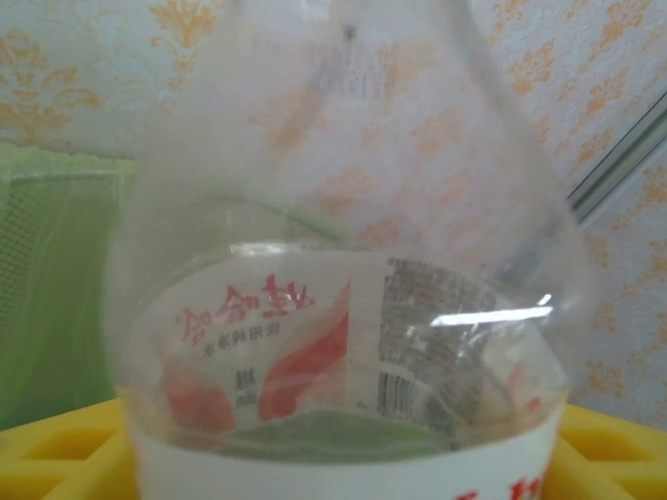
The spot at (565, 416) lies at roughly 74 millimeters from the camera.
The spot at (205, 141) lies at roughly 246 millimeters from the camera.
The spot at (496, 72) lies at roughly 331 millimeters from the camera.
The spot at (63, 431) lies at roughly 69 millimeters from the camera.
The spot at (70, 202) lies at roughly 173 millimeters from the camera.
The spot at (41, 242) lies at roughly 173 millimeters from the camera.
